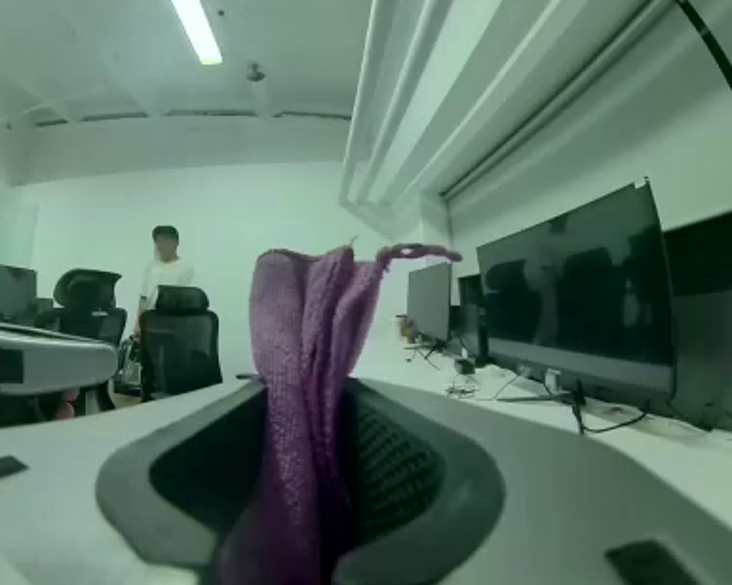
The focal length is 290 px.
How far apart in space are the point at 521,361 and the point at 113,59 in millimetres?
3701

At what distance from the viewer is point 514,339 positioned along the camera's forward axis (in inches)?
32.57

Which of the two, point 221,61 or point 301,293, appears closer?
point 301,293

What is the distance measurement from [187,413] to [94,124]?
4.506m

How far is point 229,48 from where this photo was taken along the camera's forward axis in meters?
1.781

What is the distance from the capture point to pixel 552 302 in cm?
66.4

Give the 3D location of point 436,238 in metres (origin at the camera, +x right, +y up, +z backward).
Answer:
(0.499, 0.366, -2.004)

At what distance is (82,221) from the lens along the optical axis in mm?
2184

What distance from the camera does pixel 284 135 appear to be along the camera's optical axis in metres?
2.665

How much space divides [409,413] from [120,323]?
1.512 m

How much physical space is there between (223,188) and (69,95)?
2.388 m

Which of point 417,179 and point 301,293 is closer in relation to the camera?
point 301,293

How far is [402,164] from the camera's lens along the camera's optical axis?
1948 millimetres

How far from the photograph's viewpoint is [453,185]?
1850 mm

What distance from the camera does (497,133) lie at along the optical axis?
121.8 cm

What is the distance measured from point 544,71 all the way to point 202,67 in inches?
112.55

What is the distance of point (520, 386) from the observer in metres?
0.905

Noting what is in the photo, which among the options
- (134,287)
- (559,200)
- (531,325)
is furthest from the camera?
(134,287)

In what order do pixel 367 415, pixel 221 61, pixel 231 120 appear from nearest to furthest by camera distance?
1. pixel 367 415
2. pixel 221 61
3. pixel 231 120

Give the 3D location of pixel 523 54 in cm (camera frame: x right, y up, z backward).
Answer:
(62.0, 81.0, -78.5)

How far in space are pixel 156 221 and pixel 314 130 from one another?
1976 mm

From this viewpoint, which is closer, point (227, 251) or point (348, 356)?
point (348, 356)

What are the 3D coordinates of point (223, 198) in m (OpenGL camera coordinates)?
(-1.412, 0.914, -2.508)
